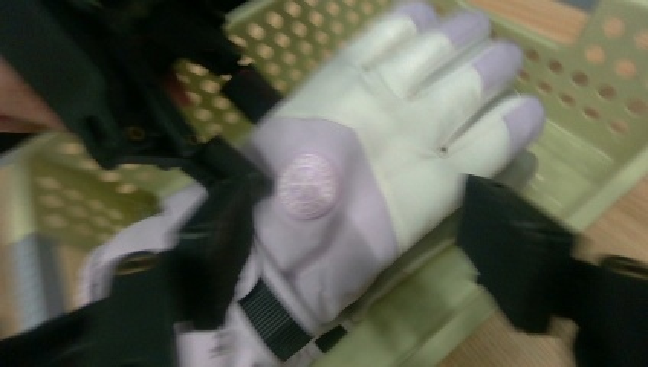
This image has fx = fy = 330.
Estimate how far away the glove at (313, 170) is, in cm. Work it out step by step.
Real size ≈ 9.5 cm
Edge pixels: (264, 121), (398, 255)
Size in pixels = √((398 - 264)² + (255 - 121)²) = 190 px
Distance from the camera = focal length × real size / size in pixels = 330 × 9.5 / 190 = 16.5 cm
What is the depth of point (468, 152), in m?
0.150
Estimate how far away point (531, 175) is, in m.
0.189
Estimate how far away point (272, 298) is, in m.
0.131
